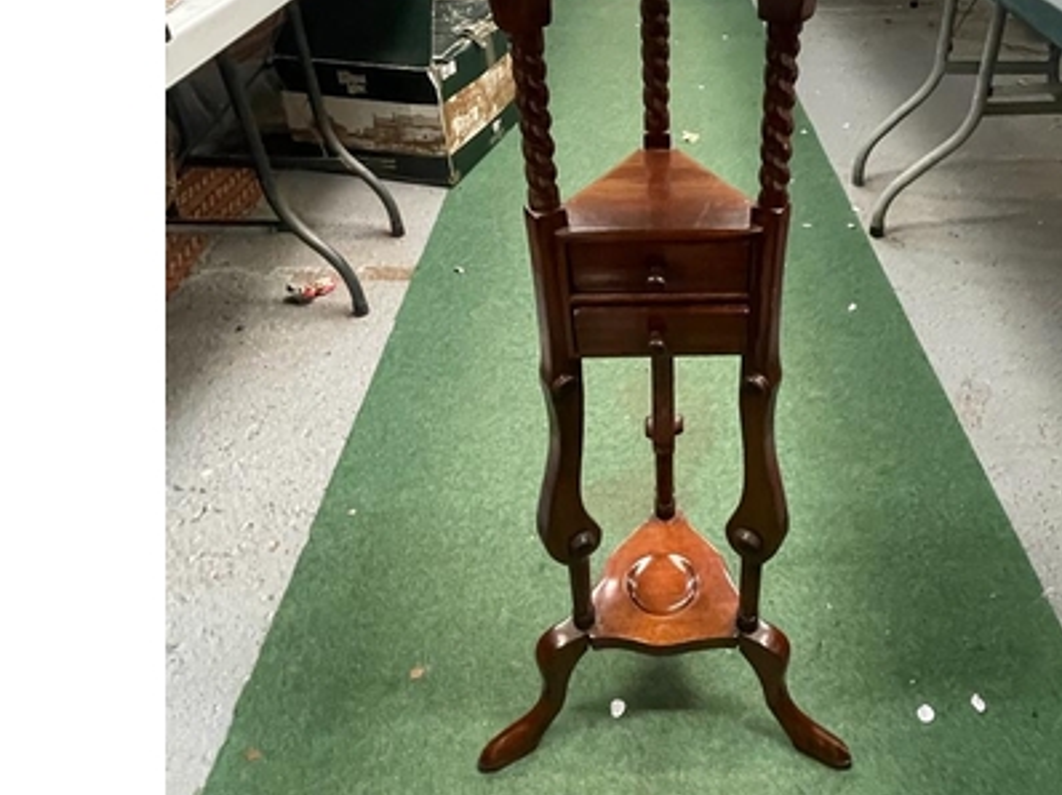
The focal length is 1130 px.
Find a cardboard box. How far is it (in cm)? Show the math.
Position in the image: (404, 78)
Edges: (278, 49), (513, 102)
Size in the image = √((513 − 278)² + (102 − 49)²) = 241 px
Actual size ≈ 45.5 cm
Depth = focal length × actual size ÷ size in the image = 1130 × 45.5 ÷ 241 = 213.3 cm
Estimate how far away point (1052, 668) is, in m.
1.254
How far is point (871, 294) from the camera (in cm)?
183.6
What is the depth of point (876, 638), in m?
1.287
